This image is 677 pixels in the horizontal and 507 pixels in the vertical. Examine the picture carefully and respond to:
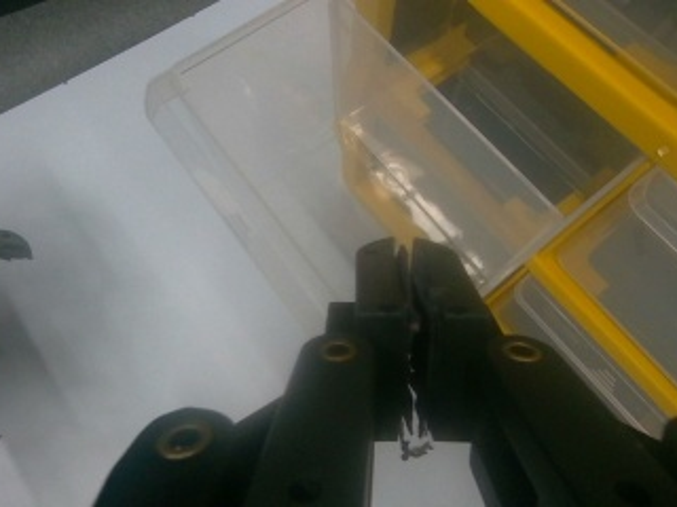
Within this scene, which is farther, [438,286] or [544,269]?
[544,269]

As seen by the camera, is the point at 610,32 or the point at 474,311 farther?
the point at 610,32

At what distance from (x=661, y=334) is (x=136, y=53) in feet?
1.403

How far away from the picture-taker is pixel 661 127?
12.2 cm

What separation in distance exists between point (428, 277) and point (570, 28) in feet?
0.321

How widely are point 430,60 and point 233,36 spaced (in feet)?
0.424

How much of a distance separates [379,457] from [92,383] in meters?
0.193

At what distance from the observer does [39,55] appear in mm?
1041

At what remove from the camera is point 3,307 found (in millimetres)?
323

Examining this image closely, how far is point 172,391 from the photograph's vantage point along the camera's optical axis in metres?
0.304

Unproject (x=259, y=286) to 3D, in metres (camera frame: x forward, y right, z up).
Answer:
(0.327, -0.055, -0.023)

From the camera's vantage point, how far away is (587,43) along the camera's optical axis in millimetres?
131

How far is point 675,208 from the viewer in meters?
0.130

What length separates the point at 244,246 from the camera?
13.2 centimetres

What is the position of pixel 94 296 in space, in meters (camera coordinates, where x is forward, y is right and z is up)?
(0.326, -0.170, -0.030)

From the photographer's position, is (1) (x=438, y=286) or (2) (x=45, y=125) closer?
(1) (x=438, y=286)

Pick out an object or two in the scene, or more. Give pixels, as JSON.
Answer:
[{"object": "clear plastic drawer", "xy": [333, 159]}]

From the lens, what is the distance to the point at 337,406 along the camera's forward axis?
0.198 ft
